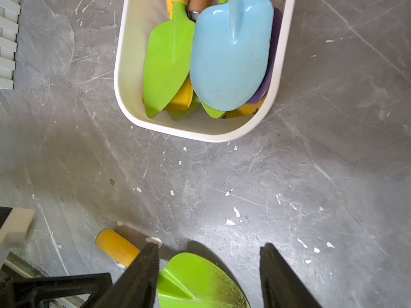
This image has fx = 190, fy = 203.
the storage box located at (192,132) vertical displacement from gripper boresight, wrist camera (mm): up 21
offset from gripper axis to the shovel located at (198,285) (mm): left 9 / down 137
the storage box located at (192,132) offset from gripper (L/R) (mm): left 12
